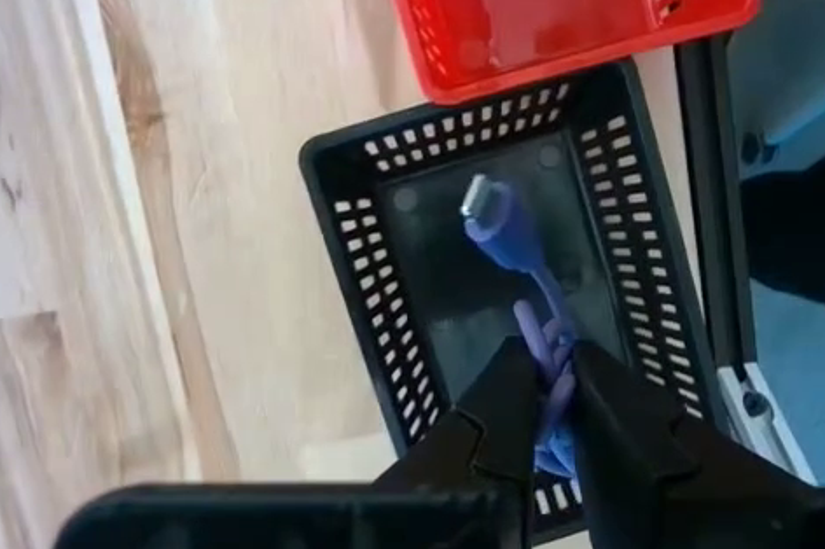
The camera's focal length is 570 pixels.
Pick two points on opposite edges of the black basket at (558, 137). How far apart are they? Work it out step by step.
Physical size ~ 12.0 cm
Opposite edges: (354, 321), (680, 240)
Apparent size = sqrt((680 - 354)**2 + (321 - 240)**2) = 336 px
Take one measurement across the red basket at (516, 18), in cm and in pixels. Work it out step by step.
Physical size ~ 10.4 cm
Opposite edges: (404, 28), (729, 28)
Apparent size = 729 - 404 = 325 px
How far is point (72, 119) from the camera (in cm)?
22.5
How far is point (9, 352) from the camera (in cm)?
23.4
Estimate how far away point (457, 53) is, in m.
0.226
